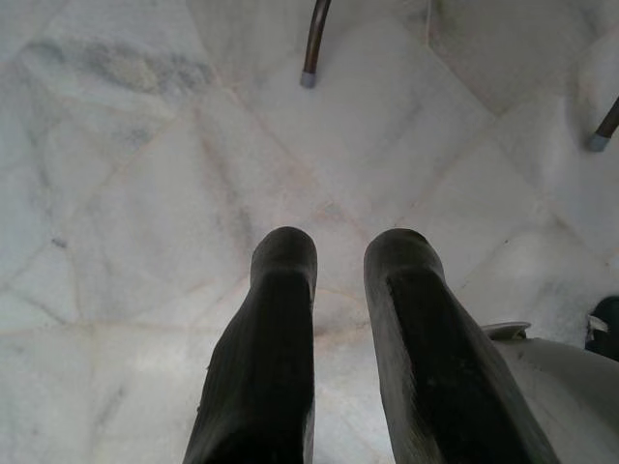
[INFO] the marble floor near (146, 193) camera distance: 68.6 cm
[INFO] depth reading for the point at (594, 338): 58.3 cm
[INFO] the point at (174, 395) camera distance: 67.6 cm
